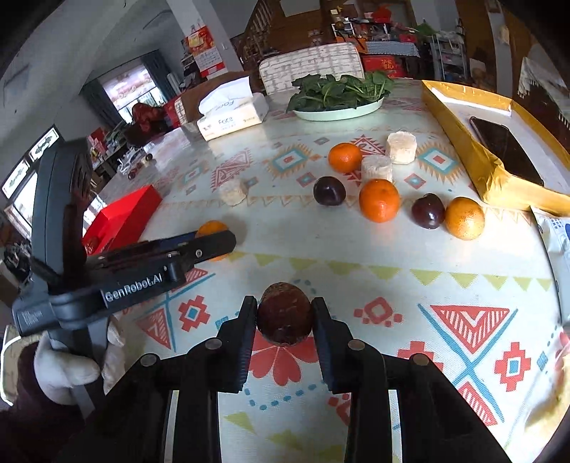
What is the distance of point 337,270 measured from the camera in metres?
0.150

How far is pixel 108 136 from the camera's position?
2.666 metres

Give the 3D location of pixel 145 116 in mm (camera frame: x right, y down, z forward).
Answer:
(-2202, -2092, 2578)

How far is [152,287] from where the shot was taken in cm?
9.4

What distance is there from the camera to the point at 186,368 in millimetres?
62

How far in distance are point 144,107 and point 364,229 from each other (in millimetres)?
3992

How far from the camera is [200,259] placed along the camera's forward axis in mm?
147

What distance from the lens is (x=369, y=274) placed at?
0.140m

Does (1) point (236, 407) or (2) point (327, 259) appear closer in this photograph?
(1) point (236, 407)

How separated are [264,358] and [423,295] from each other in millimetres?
110

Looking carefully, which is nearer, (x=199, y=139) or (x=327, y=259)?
(x=327, y=259)

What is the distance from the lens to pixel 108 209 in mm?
374

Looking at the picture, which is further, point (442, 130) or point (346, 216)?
point (442, 130)

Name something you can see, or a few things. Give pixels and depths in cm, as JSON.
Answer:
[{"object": "dark brown wrinkled fruit", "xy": [285, 313], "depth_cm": 10.4}, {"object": "patterned bench", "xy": [311, 64], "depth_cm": 62.5}]

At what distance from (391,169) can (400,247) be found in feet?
0.214

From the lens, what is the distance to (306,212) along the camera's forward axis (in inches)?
7.67

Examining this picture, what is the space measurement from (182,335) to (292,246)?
0.118 m

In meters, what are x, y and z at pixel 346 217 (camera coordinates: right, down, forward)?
(0.054, -0.024, 0.176)
